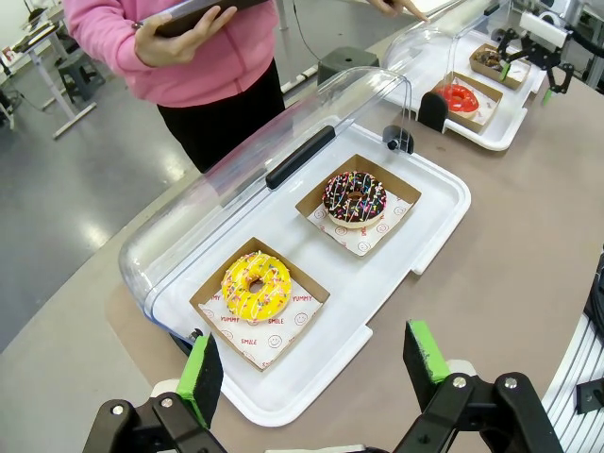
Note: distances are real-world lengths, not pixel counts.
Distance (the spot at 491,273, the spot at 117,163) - 88 in.
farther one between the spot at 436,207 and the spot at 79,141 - The spot at 79,141.
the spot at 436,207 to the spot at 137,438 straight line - 20 in.
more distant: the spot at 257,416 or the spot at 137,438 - The spot at 257,416.
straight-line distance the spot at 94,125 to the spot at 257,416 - 109 in.
